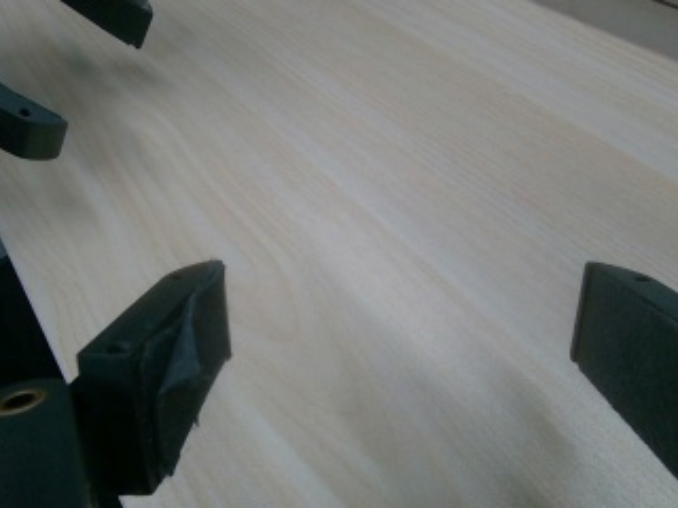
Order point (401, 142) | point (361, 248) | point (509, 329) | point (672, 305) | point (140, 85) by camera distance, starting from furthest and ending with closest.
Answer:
point (140, 85)
point (401, 142)
point (361, 248)
point (509, 329)
point (672, 305)

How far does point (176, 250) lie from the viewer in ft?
0.561

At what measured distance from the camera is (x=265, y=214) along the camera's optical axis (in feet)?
0.566

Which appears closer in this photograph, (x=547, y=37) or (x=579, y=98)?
(x=579, y=98)

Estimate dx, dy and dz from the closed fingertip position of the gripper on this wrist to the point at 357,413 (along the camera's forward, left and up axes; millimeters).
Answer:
(19, 8, -39)

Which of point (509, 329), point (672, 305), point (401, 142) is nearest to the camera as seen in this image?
point (672, 305)

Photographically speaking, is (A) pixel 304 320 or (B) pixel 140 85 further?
(B) pixel 140 85

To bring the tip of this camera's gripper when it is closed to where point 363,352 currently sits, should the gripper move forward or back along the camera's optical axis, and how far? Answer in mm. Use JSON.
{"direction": "forward", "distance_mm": 28}

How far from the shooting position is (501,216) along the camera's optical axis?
6.09 inches

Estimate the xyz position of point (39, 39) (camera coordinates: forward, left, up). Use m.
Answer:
(0.261, 0.166, 0.120)

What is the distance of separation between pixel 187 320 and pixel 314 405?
68 millimetres

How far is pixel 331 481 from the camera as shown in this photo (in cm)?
12.3

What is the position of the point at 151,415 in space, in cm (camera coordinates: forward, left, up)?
(6.7, 2.7, -2.3)

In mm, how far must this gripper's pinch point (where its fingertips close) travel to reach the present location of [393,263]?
41

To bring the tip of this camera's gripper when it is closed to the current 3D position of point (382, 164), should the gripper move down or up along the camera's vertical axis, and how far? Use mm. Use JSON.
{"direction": "up", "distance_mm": 41}

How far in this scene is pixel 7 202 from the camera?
7.83 inches

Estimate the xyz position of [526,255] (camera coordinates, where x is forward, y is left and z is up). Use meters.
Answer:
(0.146, -0.061, 0.000)

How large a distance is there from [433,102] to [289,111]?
2.40 inches

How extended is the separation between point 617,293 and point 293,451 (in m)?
0.093

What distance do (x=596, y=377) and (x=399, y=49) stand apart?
0.553 feet

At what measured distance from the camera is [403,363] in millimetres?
136

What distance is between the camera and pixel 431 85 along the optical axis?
0.192m

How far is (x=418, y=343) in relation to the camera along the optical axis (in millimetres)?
138

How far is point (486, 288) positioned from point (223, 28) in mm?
191

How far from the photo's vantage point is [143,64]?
0.767 feet

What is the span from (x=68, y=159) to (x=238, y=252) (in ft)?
0.330

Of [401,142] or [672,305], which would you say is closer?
[672,305]
